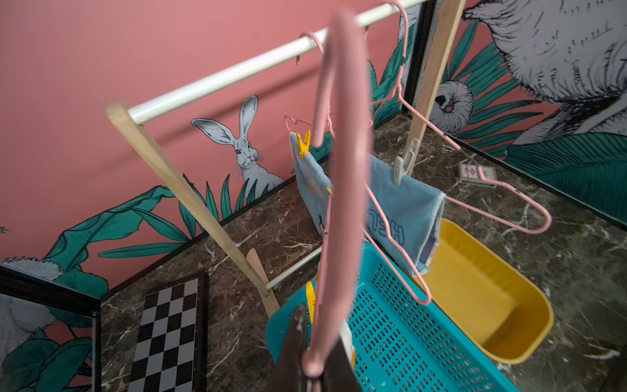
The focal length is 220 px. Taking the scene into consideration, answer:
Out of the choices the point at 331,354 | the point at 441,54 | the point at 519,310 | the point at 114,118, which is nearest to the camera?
the point at 331,354

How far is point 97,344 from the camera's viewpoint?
0.528 m

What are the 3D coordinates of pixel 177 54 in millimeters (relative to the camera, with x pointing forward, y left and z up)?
(419, 250, 243)

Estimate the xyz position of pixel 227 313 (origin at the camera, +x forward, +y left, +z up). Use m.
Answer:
(0.507, 0.186, -0.268)

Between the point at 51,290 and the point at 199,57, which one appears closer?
the point at 199,57

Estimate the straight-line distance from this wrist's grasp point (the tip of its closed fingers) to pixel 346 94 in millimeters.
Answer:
86

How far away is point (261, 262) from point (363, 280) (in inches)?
10.20

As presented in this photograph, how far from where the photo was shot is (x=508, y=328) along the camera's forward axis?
40.2cm

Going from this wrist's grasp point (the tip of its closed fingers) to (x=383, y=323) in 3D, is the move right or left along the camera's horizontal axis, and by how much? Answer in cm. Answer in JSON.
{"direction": "right", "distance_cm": 15.3}

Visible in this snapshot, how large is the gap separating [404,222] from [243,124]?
1.446 feet

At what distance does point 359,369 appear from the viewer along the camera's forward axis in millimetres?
405

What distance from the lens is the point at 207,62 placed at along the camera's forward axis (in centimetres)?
45.5

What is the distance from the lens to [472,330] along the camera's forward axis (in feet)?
1.363

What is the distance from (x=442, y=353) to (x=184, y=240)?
67.3cm

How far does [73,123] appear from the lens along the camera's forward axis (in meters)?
0.389

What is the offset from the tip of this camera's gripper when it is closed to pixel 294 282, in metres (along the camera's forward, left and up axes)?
(0.432, 0.033, -0.156)

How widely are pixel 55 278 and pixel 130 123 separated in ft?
1.984

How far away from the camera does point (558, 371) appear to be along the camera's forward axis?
375 millimetres

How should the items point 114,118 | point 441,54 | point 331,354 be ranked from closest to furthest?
point 331,354 → point 114,118 → point 441,54

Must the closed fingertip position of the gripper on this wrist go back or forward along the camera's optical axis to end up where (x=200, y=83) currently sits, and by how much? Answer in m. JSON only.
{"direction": "forward", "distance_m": 0.104}

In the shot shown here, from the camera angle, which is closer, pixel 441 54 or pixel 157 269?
pixel 441 54

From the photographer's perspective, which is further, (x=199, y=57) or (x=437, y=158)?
(x=437, y=158)

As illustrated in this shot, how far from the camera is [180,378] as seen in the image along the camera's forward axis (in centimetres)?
42.1

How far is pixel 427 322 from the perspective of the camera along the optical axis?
1.231ft

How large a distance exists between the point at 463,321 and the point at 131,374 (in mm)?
666

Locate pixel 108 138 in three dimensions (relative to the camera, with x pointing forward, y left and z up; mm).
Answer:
(428, 390, 95)

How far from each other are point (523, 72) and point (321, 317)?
2.710ft
